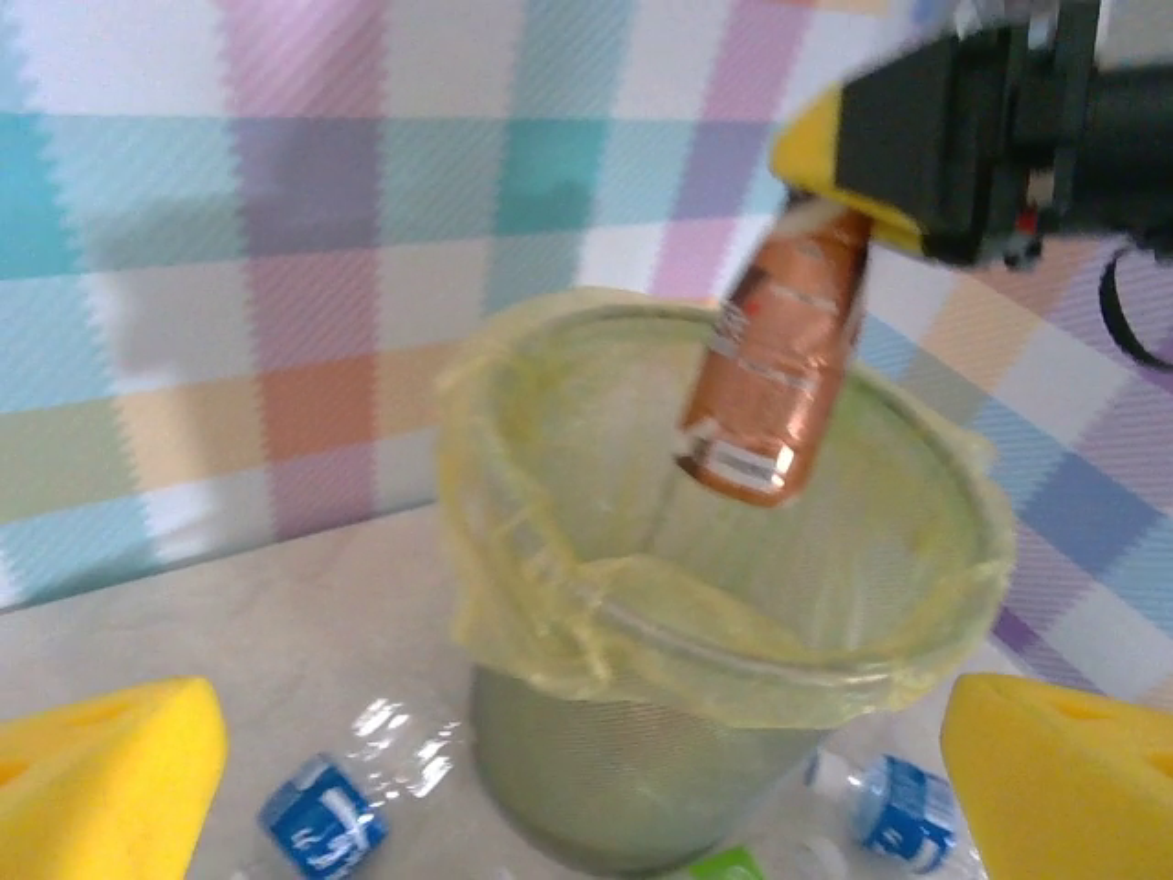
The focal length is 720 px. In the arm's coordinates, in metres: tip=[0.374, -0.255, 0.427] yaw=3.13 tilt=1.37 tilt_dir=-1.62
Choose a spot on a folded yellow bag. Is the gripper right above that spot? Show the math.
Folded yellow bag: at (550, 605)
Spot straight below the gripper: below the picture
Error right in the picture ~ 0.016 m
Error up in the picture ~ 0.126 m
Picture right, in the arm's axes = (cos(yaw), sin(yaw)) = (cos(3.13), sin(3.13)) = (-1.000, 0.012)
Picture up, in the arm's axes = (-sin(yaw), cos(yaw)) = (-0.012, -1.000)
Move = error right * picture right + error up * picture up = 0.016 * (-1.000, 0.012) + 0.126 * (-0.012, -1.000) = (-0.018, -0.126) m
Goal = tip + move = (0.374, -0.255) + (-0.018, -0.126) = (0.356, -0.381) m
Length of the move = sqrt((-0.018)**2 + (-0.126)**2) = 0.127 m
Lined up (within 0.02 m)? 0.127 >= 0.02, so no
